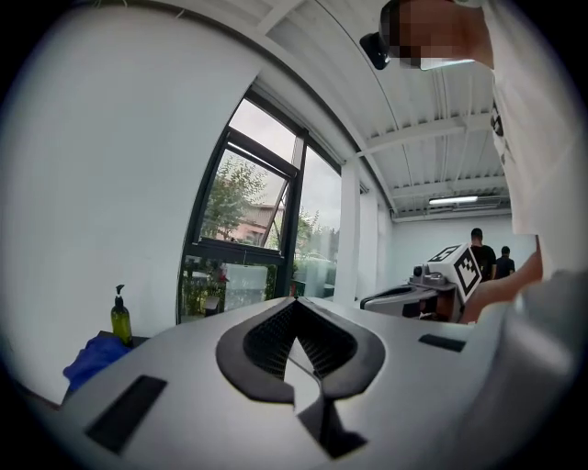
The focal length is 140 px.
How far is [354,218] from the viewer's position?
1.674 m

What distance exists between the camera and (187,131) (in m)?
0.478

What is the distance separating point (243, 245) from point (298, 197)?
0.653 meters

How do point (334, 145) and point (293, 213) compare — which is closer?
point (293, 213)

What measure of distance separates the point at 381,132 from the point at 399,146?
18.25 inches

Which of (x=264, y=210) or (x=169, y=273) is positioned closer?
(x=169, y=273)

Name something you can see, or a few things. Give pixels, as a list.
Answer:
- blue cloth (93, 357)

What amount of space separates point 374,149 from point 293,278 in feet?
6.954

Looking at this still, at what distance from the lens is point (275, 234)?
1208 millimetres

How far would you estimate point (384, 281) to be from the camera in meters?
2.936

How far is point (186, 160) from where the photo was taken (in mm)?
489

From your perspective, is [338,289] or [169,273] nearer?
[169,273]

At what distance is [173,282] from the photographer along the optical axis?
0.425 meters

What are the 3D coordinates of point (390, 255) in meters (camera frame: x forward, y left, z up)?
(3.748, -2.930, -0.734)

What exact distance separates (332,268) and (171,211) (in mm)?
1962

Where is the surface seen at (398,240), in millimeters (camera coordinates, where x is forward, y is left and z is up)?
(3761, -3211, -286)

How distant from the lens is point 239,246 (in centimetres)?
88.9

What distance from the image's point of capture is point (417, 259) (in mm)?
3257
